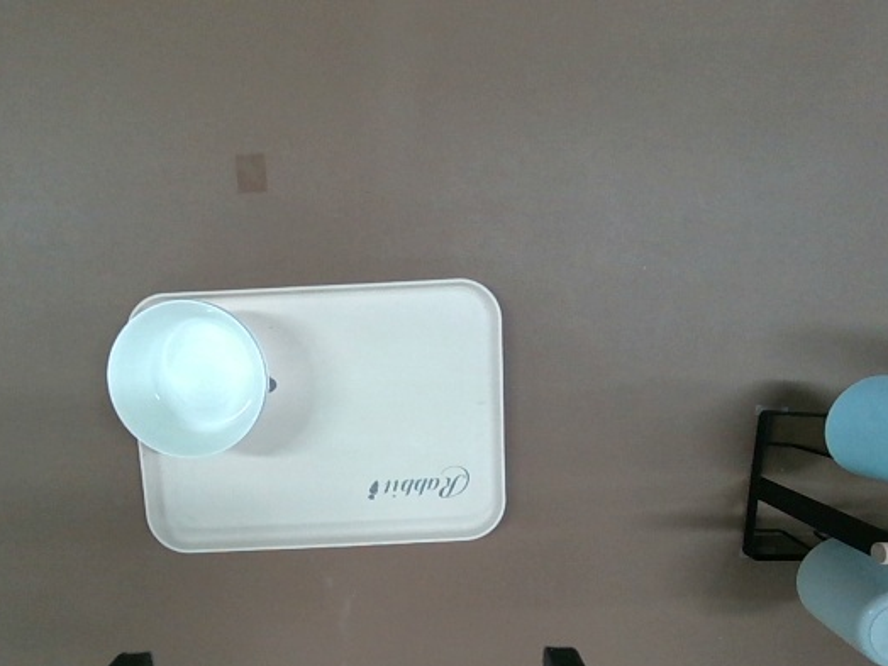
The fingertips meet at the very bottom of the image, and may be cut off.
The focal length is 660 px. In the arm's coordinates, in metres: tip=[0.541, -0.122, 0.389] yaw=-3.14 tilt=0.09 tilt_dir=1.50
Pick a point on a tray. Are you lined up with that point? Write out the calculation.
Tray: pixel (388, 426)
Where the gripper would land: (384, 404)
Error right in the picture ≈ 0.003 m
Error up in the picture ≈ -0.019 m
Picture right, in the arm's axes = (cos(yaw), sin(yaw)) = (cos(-3.14), sin(-3.14)) = (-1.000, -0.002)
Picture up, in the arm's axes = (-sin(yaw), cos(yaw)) = (0.002, -1.000)
Move = error right × picture right + error up × picture up = 0.003 × (-1.000, -0.002) + (-0.019) × (0.002, -1.000) = (-0.003, 0.019) m
New position = tip + move = (0.541, -0.122) + (-0.003, 0.019) = (0.538, -0.103) m
Length of the move = √((-0.003)² + 0.019²) = 0.019 m
Lined up (within 0.02 m)? 0.019 < 0.02, so yes
